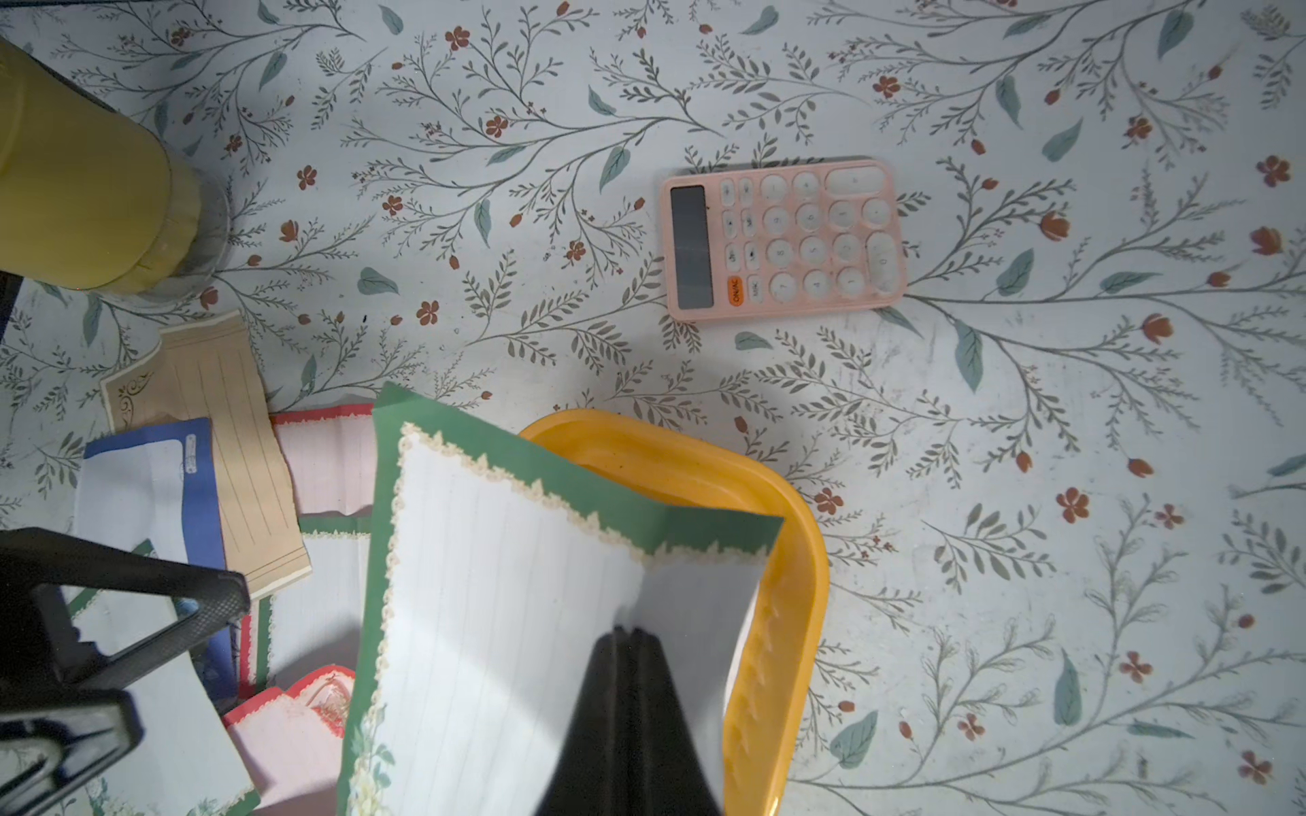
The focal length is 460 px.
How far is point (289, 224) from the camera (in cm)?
33.1
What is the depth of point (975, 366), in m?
0.27
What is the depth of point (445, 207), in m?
0.32
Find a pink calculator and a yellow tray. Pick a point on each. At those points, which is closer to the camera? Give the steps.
Pink calculator: pixel (782, 239), depth ≈ 27.6 cm
Yellow tray: pixel (796, 593), depth ≈ 21.8 cm
Depths: 21.8 < 27.6
Closer: yellow tray
